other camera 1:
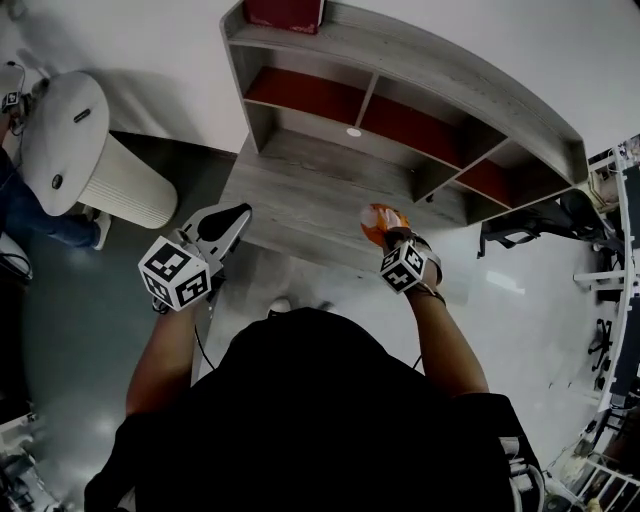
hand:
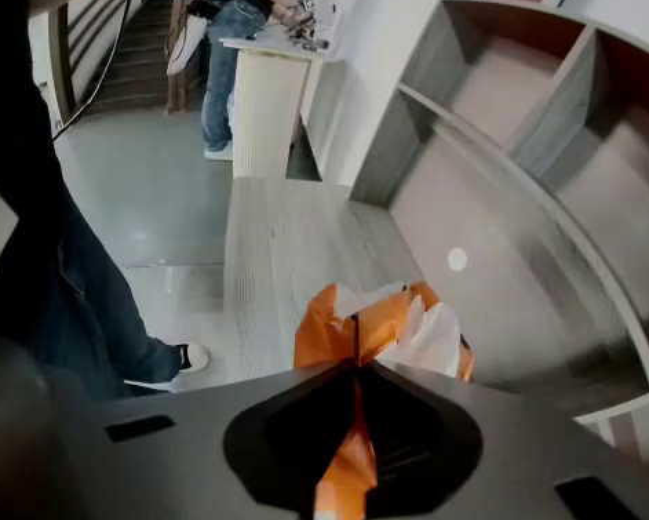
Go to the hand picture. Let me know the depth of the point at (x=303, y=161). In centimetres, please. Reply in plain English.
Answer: The camera's distance to the point at (x=303, y=161) comes out to 147.3 centimetres.
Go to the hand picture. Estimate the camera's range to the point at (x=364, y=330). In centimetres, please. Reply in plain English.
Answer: From the look of it, the point at (x=364, y=330) is 10.4 centimetres from the camera.
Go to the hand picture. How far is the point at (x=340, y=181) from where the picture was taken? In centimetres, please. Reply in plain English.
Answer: The z-distance from the camera to the point at (x=340, y=181) is 99.6 centimetres.
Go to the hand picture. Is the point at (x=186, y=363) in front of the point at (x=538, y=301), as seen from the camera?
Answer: No
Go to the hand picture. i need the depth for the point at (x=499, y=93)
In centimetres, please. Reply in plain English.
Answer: The point at (x=499, y=93) has a depth from the camera of 24.5 centimetres.
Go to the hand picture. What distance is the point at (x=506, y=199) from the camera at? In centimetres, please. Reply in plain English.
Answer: The point at (x=506, y=199) lies at roughly 27.0 centimetres from the camera.
